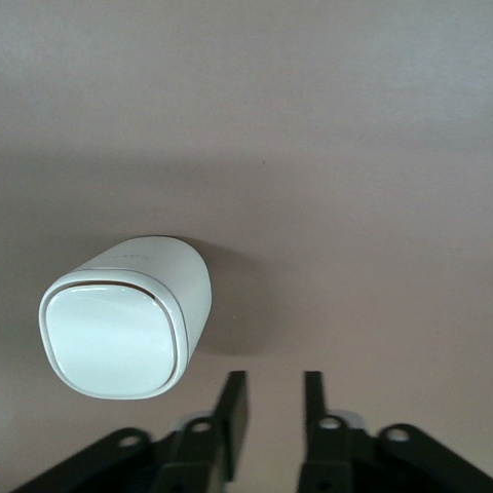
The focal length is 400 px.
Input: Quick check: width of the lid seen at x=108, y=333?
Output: 12 centimeters.
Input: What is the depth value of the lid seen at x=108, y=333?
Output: 35 centimeters.
